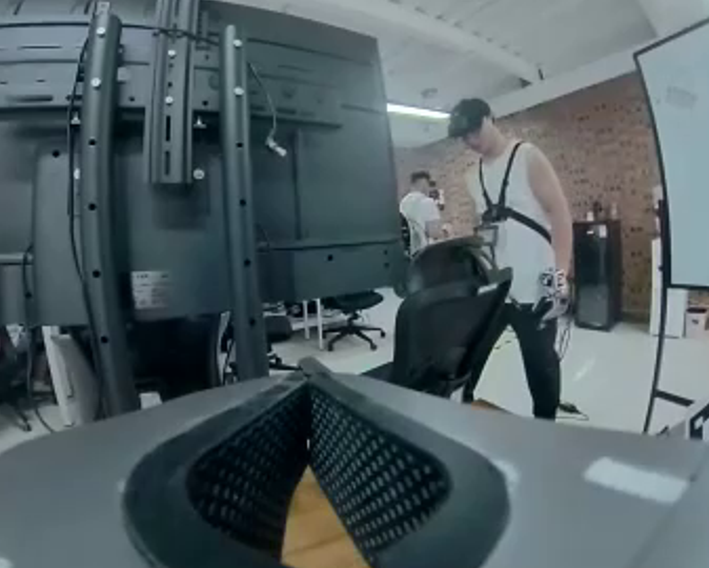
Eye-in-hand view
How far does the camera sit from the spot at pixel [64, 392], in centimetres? 157.8 centimetres
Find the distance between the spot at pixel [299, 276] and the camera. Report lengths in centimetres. 60.6 centimetres
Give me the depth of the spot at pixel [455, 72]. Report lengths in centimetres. 287.1 centimetres
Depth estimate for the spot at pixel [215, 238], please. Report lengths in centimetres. 49.8 centimetres
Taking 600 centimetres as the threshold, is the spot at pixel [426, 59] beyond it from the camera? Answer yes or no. No
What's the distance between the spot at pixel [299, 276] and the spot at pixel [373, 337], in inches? 96.7 inches
